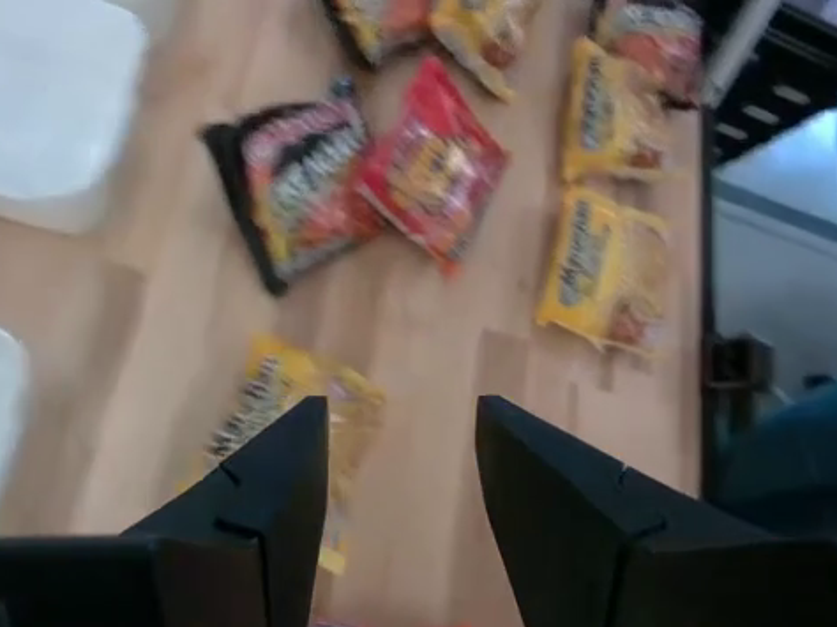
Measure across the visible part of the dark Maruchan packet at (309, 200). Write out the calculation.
Actual size ~ 11.5 cm
Edge pixels: (276, 106), (329, 258)
Size in the image = sqrt((329 - 276)**2 + (258 - 106)**2) = 161 px
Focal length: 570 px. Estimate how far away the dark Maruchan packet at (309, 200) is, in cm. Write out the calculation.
Distance = focal length * actual size / size in the image = 570 * 11.5 / 161 = 40.7 cm
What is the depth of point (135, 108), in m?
0.432
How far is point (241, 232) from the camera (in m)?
0.417
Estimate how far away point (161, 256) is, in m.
0.421
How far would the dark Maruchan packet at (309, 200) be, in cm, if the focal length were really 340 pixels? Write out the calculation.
Distance = focal length * actual size / size in the image = 340 * 11.5 / 161 = 24.3 cm
